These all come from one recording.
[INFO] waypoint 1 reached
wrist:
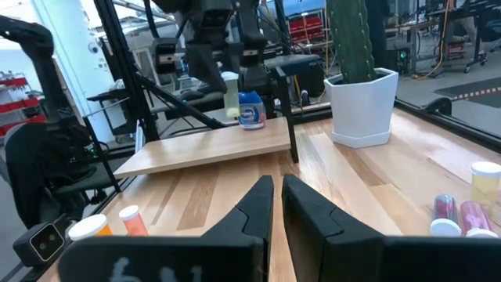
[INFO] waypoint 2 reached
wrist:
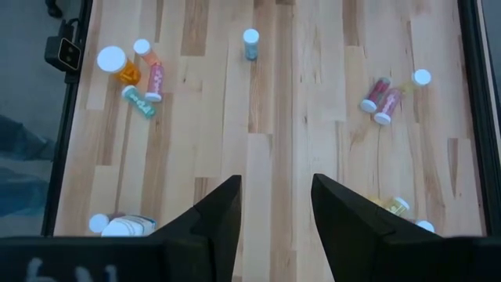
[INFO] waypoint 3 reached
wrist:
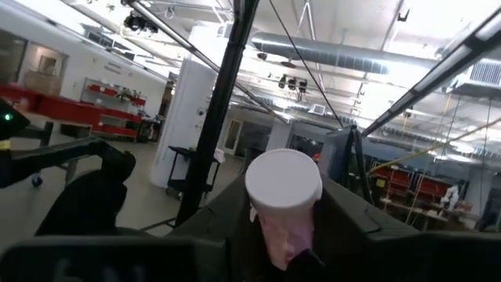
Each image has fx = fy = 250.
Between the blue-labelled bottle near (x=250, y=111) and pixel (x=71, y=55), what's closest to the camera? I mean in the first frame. Closer: the blue-labelled bottle near (x=250, y=111)
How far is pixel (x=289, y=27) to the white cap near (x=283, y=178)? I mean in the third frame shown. I get 153 inches.
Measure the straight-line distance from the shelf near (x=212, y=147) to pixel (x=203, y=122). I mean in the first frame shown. 8 inches or so.
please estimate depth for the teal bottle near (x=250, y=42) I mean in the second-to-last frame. Somewhere near 16 inches.
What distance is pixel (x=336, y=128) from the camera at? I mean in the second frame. About 18 inches from the camera.
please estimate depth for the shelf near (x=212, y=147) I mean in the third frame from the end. It's roughly 24 inches from the lens.
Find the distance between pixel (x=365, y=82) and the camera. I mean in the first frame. Roughly 20 inches.
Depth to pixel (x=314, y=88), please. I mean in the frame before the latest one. 18 inches, roughly.
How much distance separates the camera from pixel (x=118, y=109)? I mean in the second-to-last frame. The depth is 18 inches.
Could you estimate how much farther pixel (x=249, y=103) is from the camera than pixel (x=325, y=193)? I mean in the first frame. 9 inches, approximately.
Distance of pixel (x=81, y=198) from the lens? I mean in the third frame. That's 54 inches.
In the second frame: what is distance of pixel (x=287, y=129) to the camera Somewhere near 18 inches.
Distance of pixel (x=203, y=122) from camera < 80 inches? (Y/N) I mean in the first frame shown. Y.
